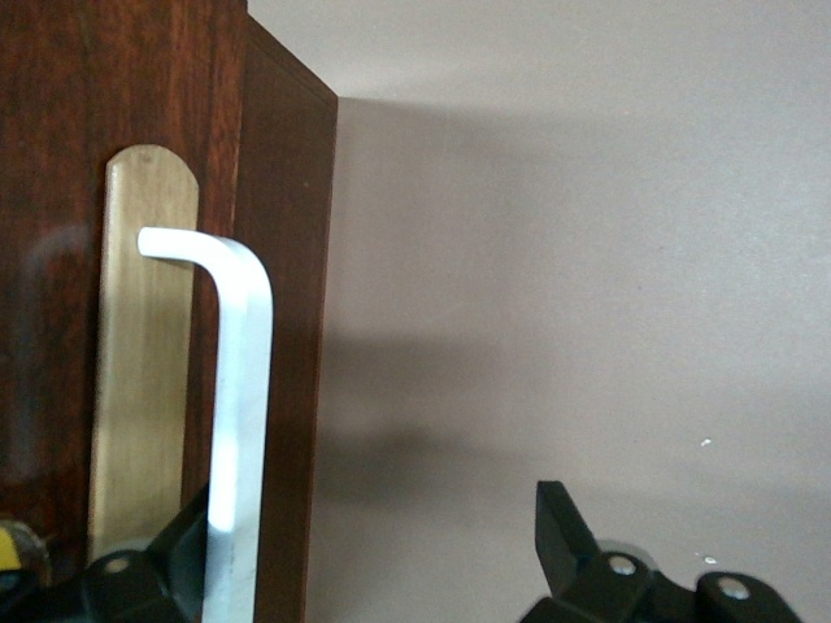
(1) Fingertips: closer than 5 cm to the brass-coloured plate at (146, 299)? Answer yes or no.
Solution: no
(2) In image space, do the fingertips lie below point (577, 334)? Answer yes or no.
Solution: yes
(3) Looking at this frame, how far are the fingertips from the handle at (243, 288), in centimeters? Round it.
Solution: 9 cm
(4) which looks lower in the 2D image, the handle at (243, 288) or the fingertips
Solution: the fingertips
